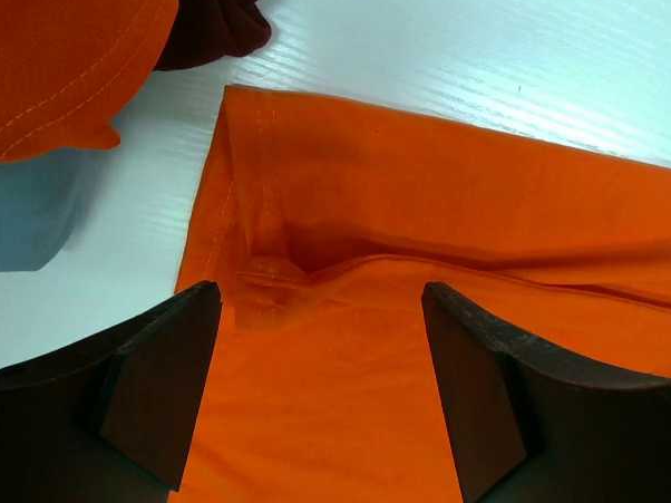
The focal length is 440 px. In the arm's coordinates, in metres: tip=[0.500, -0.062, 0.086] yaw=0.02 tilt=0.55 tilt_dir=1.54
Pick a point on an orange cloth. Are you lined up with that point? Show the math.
Orange cloth: at (338, 204)
Where the gripper would land: (321, 228)
Error right in the picture: about 0.008 m
Error up in the picture: about 0.012 m
Picture right, in the arm's axes = (cos(yaw), sin(yaw)) = (cos(0.02), sin(0.02)) = (1.000, 0.020)
Picture up, in the arm's axes = (-sin(yaw), cos(yaw)) = (-0.020, 1.000)
Move = error right * picture right + error up * picture up = 0.008 * (1.000, 0.020) + 0.012 * (-0.020, 1.000) = (0.008, 0.012) m
Goal = tip + move = (0.500, -0.062) + (0.008, 0.012) = (0.508, -0.050) m
Distance to move = sqrt(0.008^2 + 0.012^2) = 0.014 m
Lined up (within 0.02 m)? 0.014 < 0.02, so yes
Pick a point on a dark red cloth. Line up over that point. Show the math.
Dark red cloth: at (219, 22)
Where the gripper would land: (321, 228)
Error right in the picture: about -0.033 m
Error up in the picture: about 0.087 m
Picture right, in the arm's axes = (cos(yaw), sin(yaw)) = (cos(0.02), sin(0.02)) = (1.000, 0.020)
Picture up, in the arm's axes = (-sin(yaw), cos(yaw)) = (-0.020, 1.000)
Move = error right * picture right + error up * picture up = -0.033 * (1.000, 0.020) + 0.087 * (-0.020, 1.000) = (-0.035, 0.086) m
Goal = tip + move = (0.500, -0.062) + (-0.035, 0.086) = (0.465, 0.024) m
Distance to move = sqrt((-0.035)^2 + 0.086^2) = 0.093 m
Already lined up (within 0.02 m)? 0.093 >= 0.02, so no
